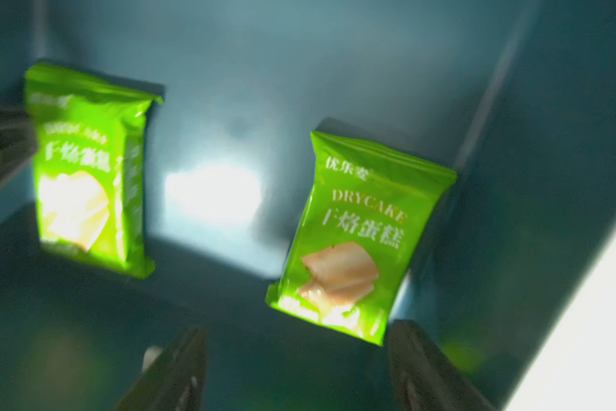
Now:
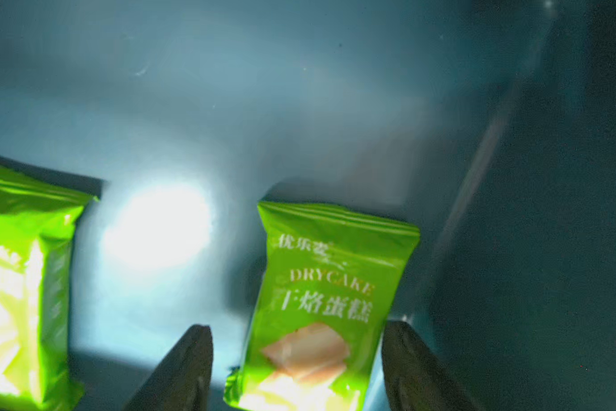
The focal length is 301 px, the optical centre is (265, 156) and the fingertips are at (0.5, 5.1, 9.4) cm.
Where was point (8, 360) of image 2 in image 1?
[101, 226]
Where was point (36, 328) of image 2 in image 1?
[120, 199]
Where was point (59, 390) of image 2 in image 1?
[137, 257]
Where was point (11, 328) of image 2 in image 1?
[103, 198]
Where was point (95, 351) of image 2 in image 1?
[162, 237]
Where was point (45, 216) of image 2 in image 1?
[123, 106]
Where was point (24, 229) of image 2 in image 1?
[110, 114]
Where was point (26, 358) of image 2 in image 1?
[114, 223]
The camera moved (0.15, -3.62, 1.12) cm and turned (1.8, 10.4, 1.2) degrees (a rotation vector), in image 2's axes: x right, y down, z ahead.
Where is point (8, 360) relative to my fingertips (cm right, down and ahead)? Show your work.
In image 1: (101, 226)
Lens distortion: small
Without the rotation = (101, 226) rotated by (-1.8, -10.4, -1.2) degrees = (21, 250)
Shift in y = 250 - 360 = -110 px
Pixels from centre = 250 - 156 = 94 px
Depth = (focal length * move down - pixels from centre * move ahead) / shift = (301 * (-3.62) - 94 * 1.12) / (-110) = (-1089.62 - 105.28) / (-110) = -1194.9 / (-110) = 10.9 cm
Right of the camera ≈ -9.4 cm
Down from the camera ≈ 6.9 cm
From the fingertips = (right, down, depth) - fingertips = (-9.4, 6.9, 10.9) - (0.5, 5.1, 9.4) = (-9.9, 1.8, 1.5) cm
Is that point where the fingertips would close? no
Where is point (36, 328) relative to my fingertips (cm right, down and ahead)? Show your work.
In image 1: (120, 199)
Lens distortion: small
Without the rotation = (120, 199) rotated by (-1.8, -10.4, -1.2) degrees = (45, 218)
Shift in y = 218 - 328 = -110 px
Pixels from centre = 218 - 156 = 62 px
Depth = (focal length * move down - pixels from centre * move ahead) / shift = (301 * (-3.62) - 62 * 1.12) / (-110) = (-1089.62 - 69.44) / (-110) = -1159.06 / (-110) = 10.5 cm
Right of the camera ≈ -8.0 cm
Down from the camera ≈ 5.6 cm
From the fingertips = (right, down, depth) - fingertips = (-8.0, 5.6, 10.5) - (0.5, 5.1, 9.4) = (-8.5, 0.5, 1.1) cm
Is that point where the fingertips would close? no
